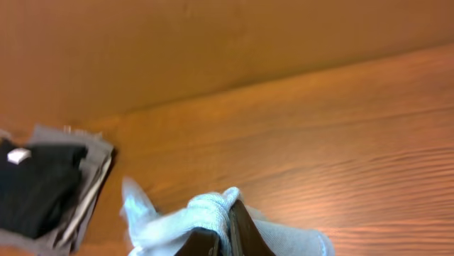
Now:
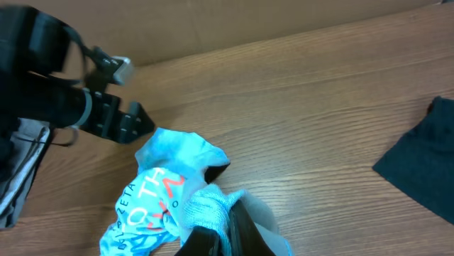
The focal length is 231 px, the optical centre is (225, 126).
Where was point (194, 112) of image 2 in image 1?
[250, 146]
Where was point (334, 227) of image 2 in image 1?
out of view
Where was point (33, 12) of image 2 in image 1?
moved
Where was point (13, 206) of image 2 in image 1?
[77, 232]
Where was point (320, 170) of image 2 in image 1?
[401, 222]
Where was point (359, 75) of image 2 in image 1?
[442, 109]
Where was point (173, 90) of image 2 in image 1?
[227, 122]
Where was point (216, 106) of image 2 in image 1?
[273, 141]
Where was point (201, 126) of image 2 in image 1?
[257, 162]
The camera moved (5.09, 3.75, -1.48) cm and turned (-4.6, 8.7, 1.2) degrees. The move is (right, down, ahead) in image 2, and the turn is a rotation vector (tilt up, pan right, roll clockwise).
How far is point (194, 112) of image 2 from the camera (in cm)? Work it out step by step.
In image 1: (250, 146)
Lens distortion: small
With the camera's turn undone = (250, 146) rotated by (4.6, -8.7, -1.2) degrees = (215, 127)
Disparity in x = 215 - 194 = 21 px
Pixels from centre = 215 - 225 = -10 px
Depth = (focal length * move right - pixels from centre * move ahead) / disparity = (231 * 5.09 - (-10) * (-1.48)) / 21 = (1175.79 - 14.8) / 21 = 1160.99 / 21 = 55.3 cm
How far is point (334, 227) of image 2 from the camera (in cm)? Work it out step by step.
In image 1: out of view, so can't triangulate
Estimated depth ~ 40.1 cm
